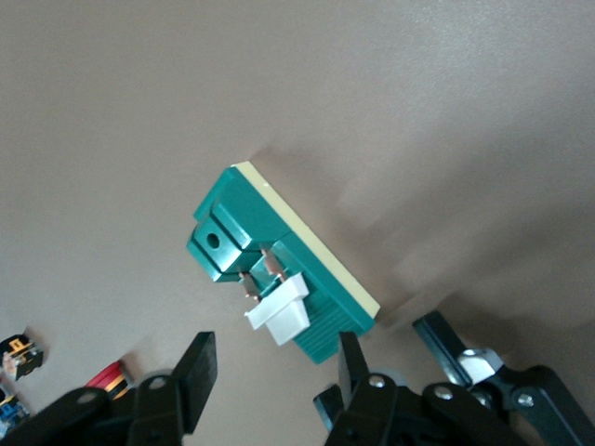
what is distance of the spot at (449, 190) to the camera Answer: ~17.4cm
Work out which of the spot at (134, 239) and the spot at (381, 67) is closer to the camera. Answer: the spot at (381, 67)
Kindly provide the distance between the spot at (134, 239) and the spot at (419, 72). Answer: ~24.3cm
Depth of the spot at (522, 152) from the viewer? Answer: ~15.6cm
